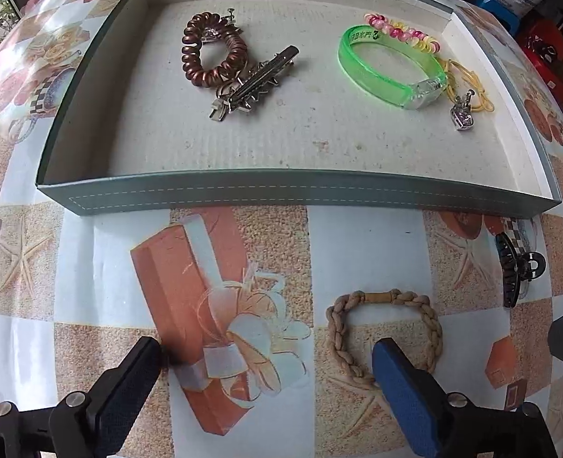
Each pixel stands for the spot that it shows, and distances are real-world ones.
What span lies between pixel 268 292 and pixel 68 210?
4.48 inches

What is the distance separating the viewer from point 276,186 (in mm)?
110

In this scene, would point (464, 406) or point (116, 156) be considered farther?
point (116, 156)

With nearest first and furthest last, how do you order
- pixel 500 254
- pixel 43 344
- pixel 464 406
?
1. pixel 464 406
2. pixel 43 344
3. pixel 500 254

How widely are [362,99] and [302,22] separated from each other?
9.0 cm

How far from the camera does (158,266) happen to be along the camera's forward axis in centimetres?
11.8

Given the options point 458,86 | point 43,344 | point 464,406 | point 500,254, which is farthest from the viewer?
point 458,86

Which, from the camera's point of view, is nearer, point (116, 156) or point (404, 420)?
point (404, 420)

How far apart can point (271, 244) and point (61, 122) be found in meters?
0.120

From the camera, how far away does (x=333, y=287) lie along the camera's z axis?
123 mm

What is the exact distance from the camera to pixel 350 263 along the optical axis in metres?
0.128

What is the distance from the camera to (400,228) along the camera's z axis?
5.36 inches

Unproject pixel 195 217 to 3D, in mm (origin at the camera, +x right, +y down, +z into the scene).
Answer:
(-39, -6, 127)

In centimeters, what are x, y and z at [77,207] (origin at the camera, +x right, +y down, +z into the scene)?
(-9.5, -1.3, 11.0)

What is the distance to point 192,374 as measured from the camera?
10.5 cm

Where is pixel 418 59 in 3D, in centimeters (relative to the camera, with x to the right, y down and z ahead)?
(10.4, -13.0, 17.2)

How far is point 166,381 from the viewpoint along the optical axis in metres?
0.103

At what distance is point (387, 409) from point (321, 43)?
0.223 meters

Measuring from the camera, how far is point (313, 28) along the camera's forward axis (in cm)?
17.6

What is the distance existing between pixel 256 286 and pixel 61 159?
0.110m

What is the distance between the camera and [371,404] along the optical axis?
10.9 centimetres

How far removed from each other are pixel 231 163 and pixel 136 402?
0.111 meters

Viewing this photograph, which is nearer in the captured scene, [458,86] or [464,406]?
[464,406]
